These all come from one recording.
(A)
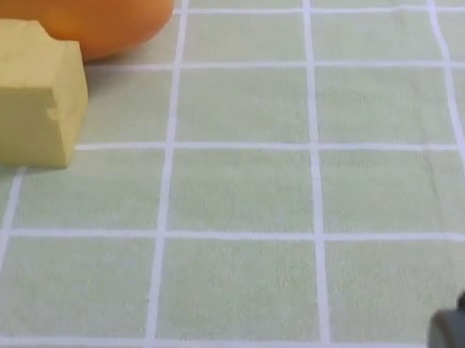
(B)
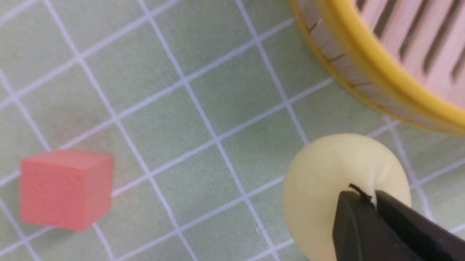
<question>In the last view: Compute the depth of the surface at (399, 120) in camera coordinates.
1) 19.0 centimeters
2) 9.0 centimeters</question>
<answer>1) 19.0 centimeters</answer>
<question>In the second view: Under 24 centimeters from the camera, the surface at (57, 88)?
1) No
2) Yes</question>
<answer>2) Yes</answer>
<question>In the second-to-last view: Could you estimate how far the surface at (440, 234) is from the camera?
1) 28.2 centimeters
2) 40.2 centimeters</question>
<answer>1) 28.2 centimeters</answer>
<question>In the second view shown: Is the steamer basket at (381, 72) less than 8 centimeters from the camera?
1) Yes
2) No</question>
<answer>2) No</answer>
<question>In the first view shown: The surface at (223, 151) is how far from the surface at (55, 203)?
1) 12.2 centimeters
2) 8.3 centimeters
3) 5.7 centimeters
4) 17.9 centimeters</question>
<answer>3) 5.7 centimeters</answer>
